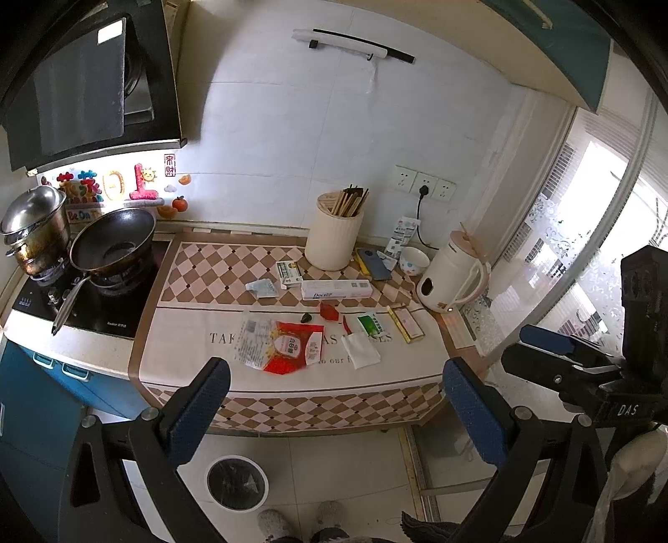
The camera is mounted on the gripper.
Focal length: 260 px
The bowl at (413, 260) lies at a distance from the white tissue at (361, 355) of about 0.431 meters.
The long white Doctor box at (336, 289) is farther from the camera than the white tissue at (361, 355) by 0.114 meters.
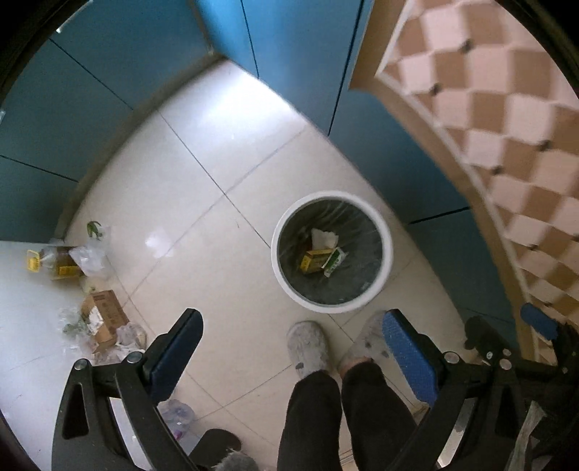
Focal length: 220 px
The green-and-white packet at (334, 262) lies at a distance from the yellow box at (313, 262) of about 0.068 meters.
The yellow box at (313, 262) is farther from the camera than the white-rimmed bin at (386, 254) by 0.157 meters.
